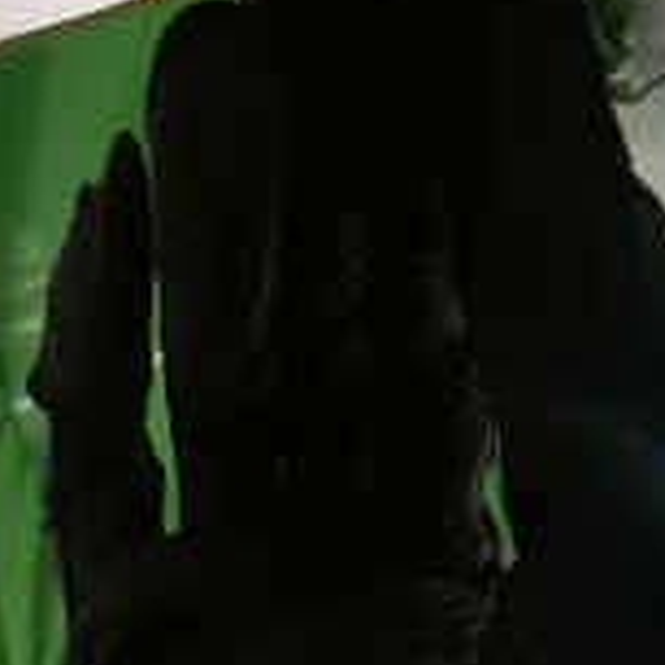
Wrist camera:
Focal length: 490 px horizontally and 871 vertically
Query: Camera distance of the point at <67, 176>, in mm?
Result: Its depth is about 1101 millimetres.
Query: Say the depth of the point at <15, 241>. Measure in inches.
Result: The camera is 42.6 inches from the point at <15, 241>.
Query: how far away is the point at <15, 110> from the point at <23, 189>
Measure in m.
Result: 0.103 metres
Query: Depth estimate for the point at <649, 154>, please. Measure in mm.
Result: 2382 millimetres from the camera.
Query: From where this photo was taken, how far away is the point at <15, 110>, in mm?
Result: About 1039 millimetres.
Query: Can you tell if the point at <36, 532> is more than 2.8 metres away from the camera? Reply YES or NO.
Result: NO
